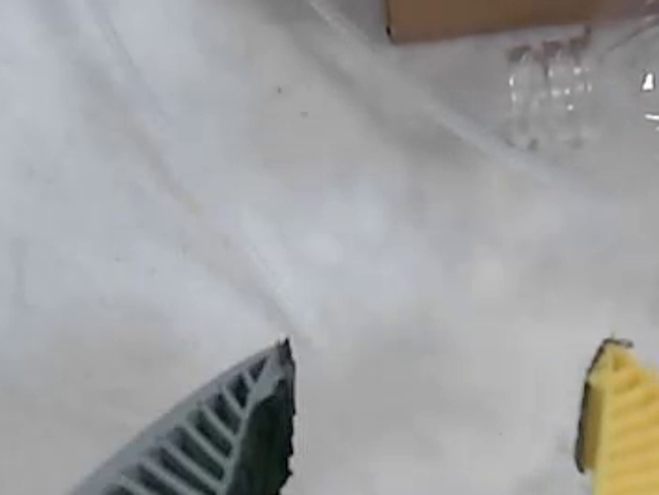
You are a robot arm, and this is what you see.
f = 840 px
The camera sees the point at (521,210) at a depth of 6.8 in.
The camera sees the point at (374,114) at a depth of 7.2 in.
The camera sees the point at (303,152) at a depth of 7.2 in.
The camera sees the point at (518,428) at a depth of 6.4 in.
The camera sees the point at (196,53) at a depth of 7.6 in.
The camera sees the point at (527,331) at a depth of 6.6 in.
